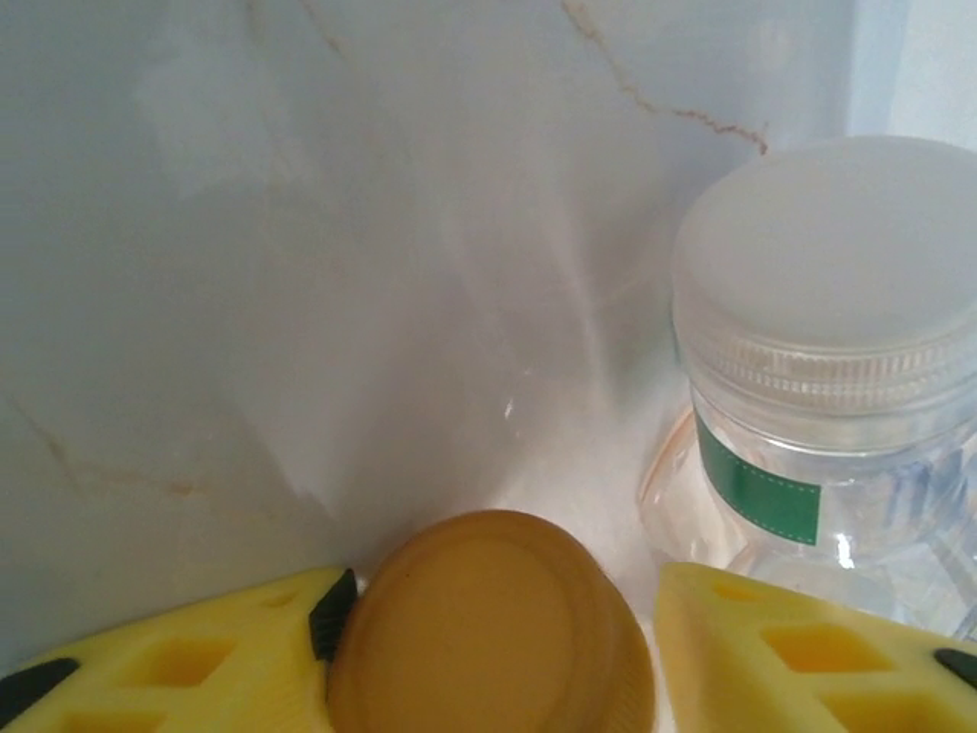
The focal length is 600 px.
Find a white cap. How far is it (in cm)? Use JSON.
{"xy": [826, 263], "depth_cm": 6.8}
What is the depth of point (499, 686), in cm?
6.6
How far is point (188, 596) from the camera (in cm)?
7.2
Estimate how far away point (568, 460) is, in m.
0.109
